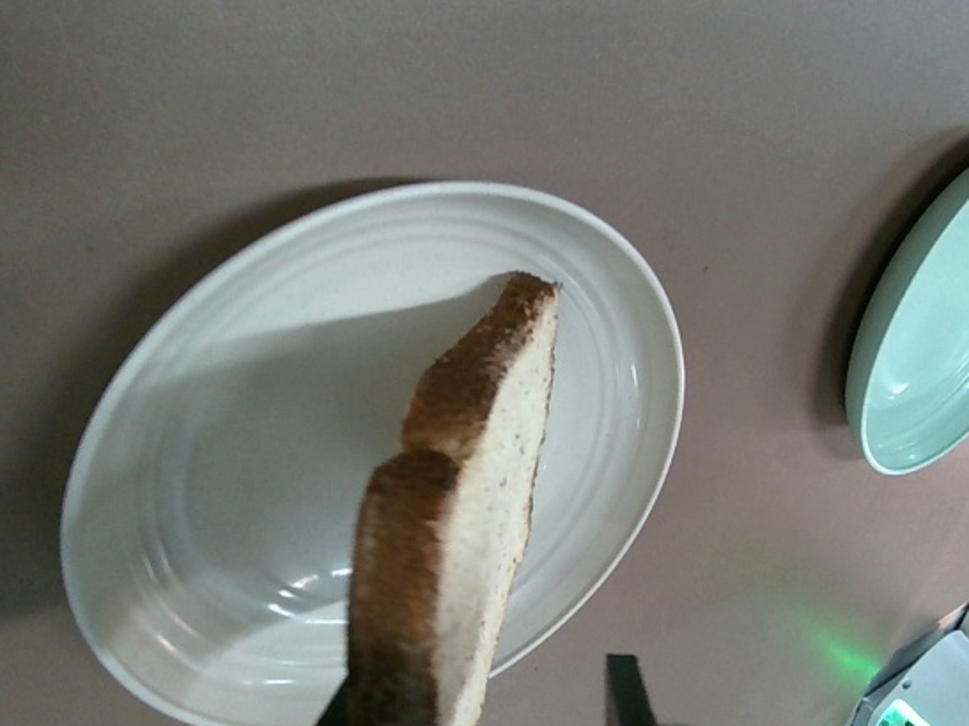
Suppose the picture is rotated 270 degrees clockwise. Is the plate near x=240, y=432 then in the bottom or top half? bottom
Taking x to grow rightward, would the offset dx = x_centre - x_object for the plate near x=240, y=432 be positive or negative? positive
